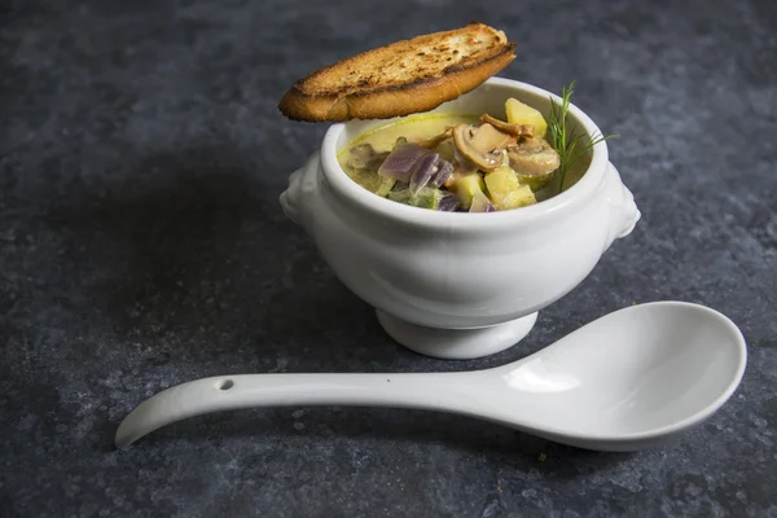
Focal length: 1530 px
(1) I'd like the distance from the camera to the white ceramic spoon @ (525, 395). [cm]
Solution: Around 59.3 centimetres
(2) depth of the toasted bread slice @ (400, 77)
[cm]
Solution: Around 62.1 centimetres
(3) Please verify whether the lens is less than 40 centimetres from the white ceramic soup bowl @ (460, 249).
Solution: Nope
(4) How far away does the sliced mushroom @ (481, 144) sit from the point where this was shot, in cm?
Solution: Around 60.7 centimetres
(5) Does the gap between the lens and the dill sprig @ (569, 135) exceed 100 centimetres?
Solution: Nope
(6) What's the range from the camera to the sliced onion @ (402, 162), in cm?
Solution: Around 60.4 centimetres
